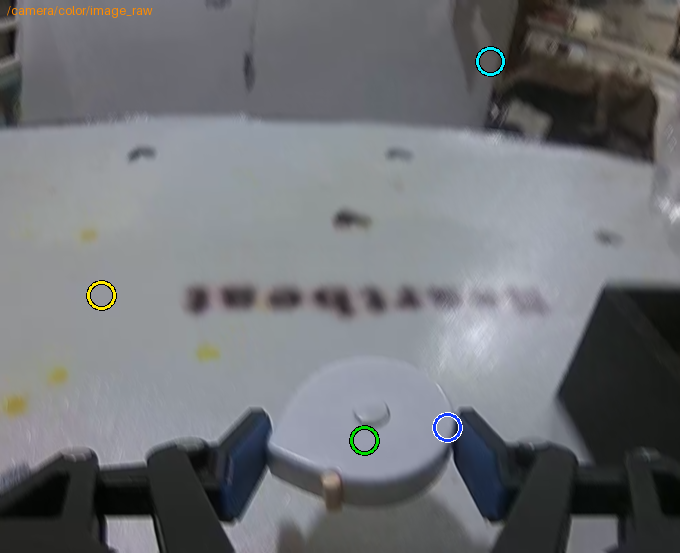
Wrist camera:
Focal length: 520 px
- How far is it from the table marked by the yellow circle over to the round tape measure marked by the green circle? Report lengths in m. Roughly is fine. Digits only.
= 0.20
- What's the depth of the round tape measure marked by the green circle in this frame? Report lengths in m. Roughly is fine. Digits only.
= 0.13
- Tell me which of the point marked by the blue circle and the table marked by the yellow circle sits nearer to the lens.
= point marked by the blue circle
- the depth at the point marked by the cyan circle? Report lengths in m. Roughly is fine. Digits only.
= 1.12
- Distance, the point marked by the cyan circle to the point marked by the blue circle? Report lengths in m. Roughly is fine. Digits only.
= 1.18
